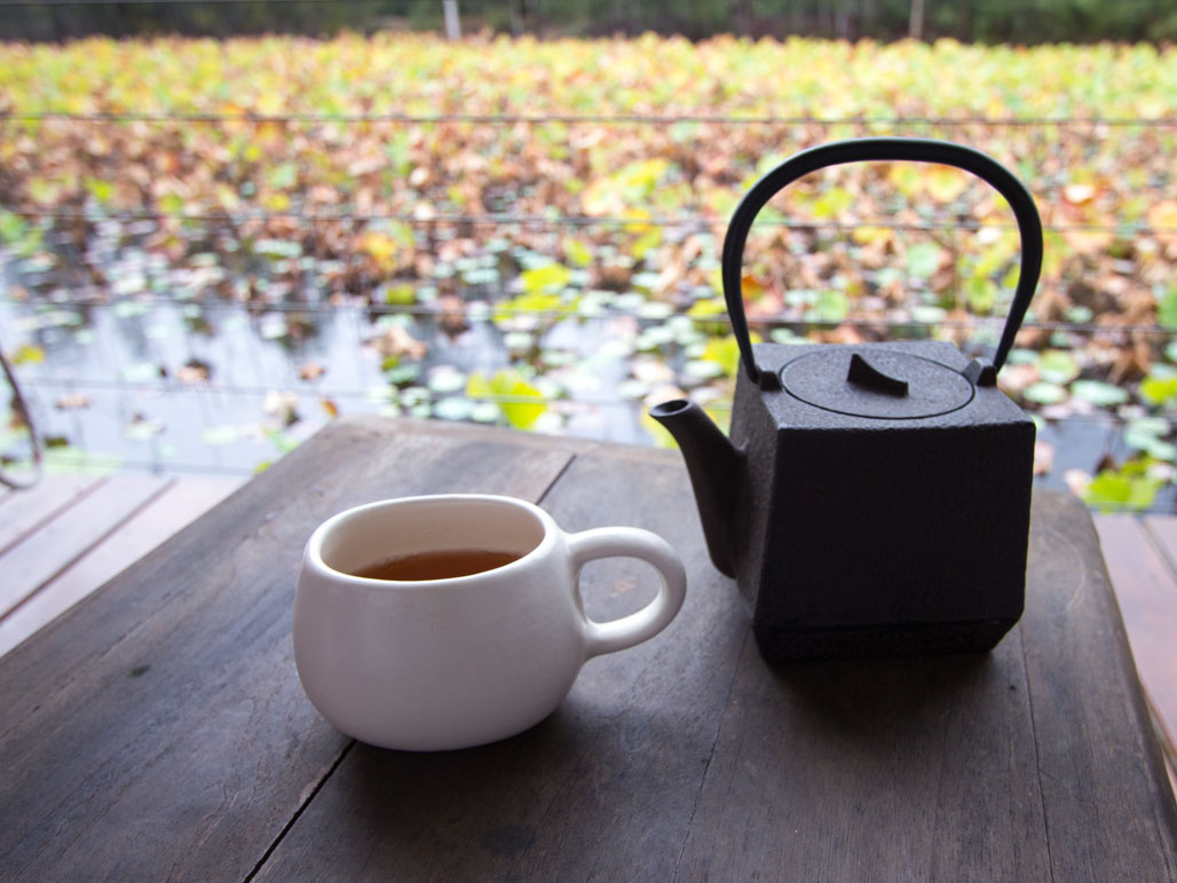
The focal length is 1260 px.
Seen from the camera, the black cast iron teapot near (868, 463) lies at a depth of 430 mm.
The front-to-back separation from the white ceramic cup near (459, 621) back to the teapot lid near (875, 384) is 77 mm.
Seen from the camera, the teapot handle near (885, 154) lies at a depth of 463 mm.
